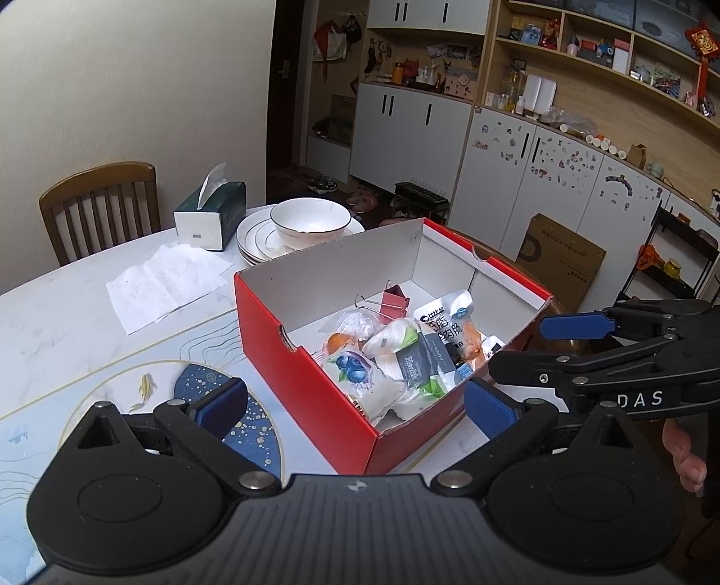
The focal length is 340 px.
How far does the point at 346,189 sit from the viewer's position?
273.1 centimetres

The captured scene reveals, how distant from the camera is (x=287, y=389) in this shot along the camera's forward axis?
0.292 m

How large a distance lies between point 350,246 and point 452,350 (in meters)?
0.166

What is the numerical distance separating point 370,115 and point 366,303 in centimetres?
225.5

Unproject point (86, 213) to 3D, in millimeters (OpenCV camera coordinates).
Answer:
(-939, -302, 861)

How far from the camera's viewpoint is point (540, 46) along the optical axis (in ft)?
4.087

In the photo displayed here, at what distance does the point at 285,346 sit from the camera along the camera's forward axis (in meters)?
0.259

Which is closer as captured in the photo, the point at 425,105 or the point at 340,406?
the point at 340,406

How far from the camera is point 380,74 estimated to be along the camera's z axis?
86.82 inches

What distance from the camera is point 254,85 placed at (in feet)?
3.494

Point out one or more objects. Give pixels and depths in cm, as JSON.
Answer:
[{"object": "red shoebox", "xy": [293, 374], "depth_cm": 26.7}, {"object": "white bowl", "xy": [311, 222], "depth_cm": 50.2}, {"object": "red binder clip", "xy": [393, 303], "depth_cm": 40.8}, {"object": "green tissue box", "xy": [211, 216], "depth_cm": 48.6}, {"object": "unfolded napkin", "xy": [166, 278], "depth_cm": 44.8}, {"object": "blueberry snack pack", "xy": [355, 369], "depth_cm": 27.6}]

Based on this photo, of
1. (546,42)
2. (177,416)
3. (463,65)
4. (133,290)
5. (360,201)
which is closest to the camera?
(177,416)

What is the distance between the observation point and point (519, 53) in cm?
146.7

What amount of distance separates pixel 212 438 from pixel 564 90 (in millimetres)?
2222

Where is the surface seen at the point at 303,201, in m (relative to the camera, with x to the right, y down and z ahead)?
(-0.083, -0.153, 0.504)

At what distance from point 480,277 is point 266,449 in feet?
1.053

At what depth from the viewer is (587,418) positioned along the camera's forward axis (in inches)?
3.02

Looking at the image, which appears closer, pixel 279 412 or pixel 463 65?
pixel 279 412
